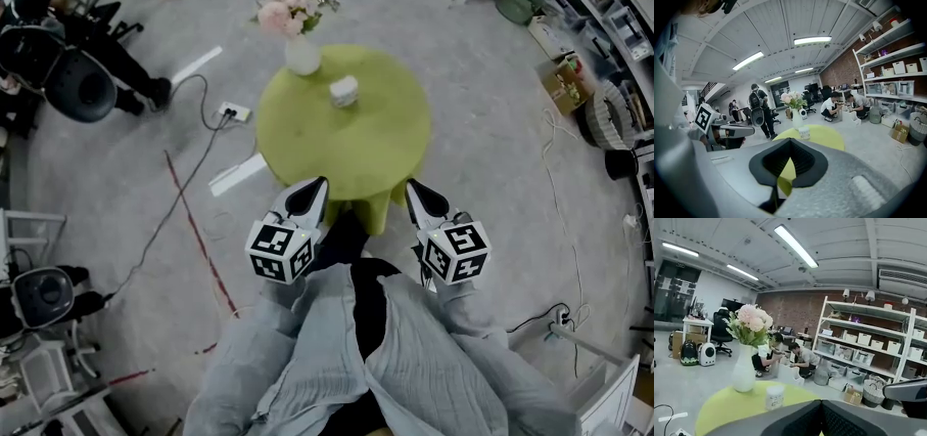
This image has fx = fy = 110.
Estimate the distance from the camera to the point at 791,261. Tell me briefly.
It's about 9.5 feet away.
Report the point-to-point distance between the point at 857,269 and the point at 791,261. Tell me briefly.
Just about 5.6 feet.
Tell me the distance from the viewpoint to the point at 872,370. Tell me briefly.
5.1 feet or so.
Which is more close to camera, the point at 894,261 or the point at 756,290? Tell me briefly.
The point at 894,261 is closest.
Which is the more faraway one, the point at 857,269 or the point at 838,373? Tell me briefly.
The point at 857,269 is further away.
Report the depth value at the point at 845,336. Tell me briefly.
The depth is 7.2 feet.
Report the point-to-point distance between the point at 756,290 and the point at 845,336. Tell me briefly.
approx 16.6 feet
